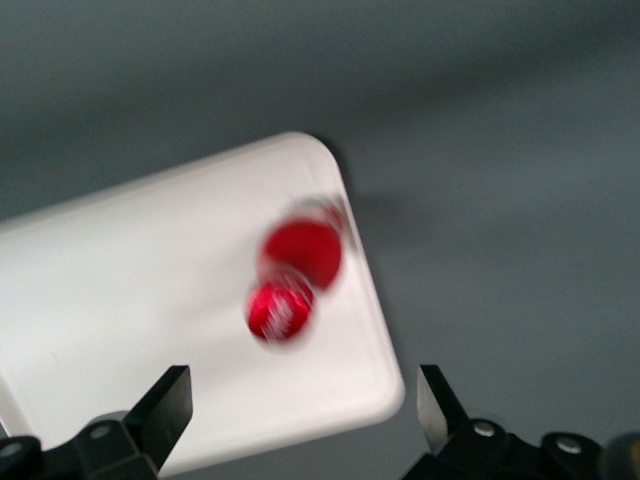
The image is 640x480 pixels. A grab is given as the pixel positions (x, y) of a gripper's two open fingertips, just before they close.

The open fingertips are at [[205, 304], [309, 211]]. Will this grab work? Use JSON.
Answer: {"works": false, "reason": "slips"}

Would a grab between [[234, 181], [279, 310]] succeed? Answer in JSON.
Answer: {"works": false, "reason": "finger_hits_object"}

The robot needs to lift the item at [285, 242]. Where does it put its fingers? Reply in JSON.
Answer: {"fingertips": [[287, 218], [310, 363]]}

